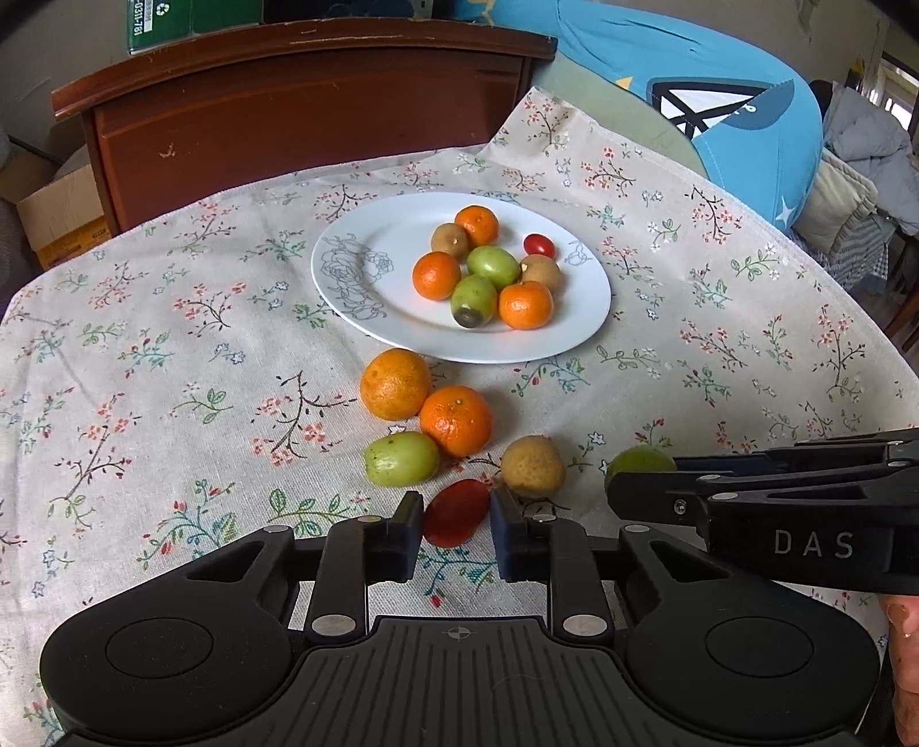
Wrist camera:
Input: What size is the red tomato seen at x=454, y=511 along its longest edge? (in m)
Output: 0.031 meters
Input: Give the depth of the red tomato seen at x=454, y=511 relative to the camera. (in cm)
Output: 15.7 centimeters
